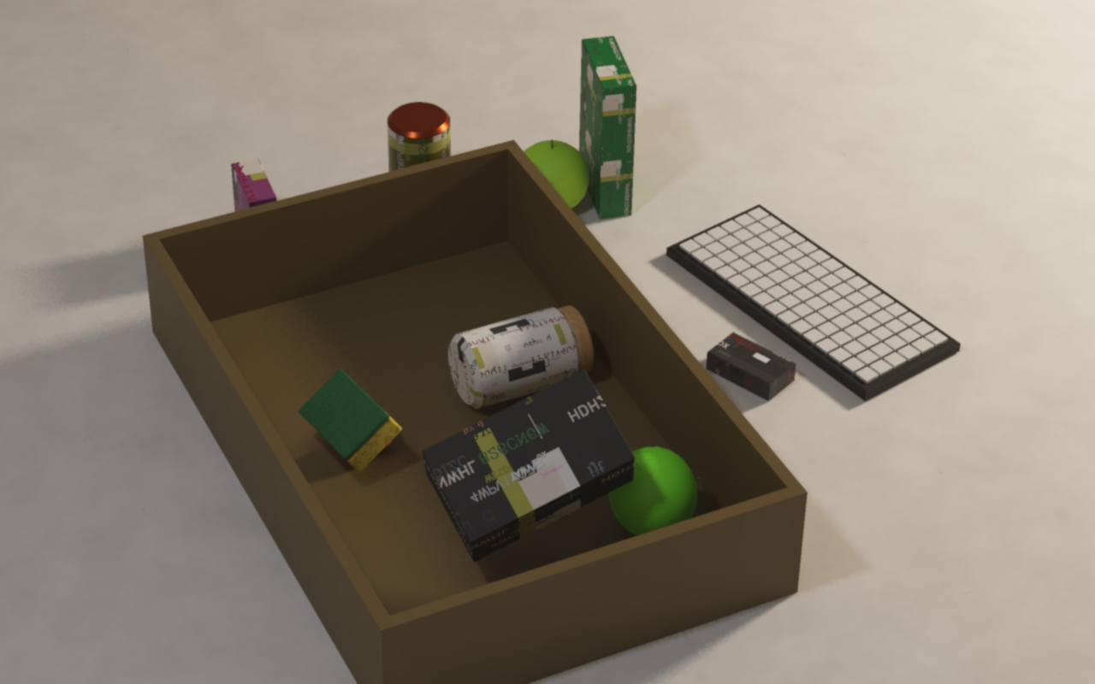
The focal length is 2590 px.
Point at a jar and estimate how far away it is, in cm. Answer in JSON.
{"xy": [519, 356], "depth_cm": 247.4}
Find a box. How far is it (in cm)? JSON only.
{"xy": [529, 465], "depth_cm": 225.7}
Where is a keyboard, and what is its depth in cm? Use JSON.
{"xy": [813, 302], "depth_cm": 262.6}
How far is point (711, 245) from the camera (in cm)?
270.0
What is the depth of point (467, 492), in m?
2.249
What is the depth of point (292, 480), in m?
2.248
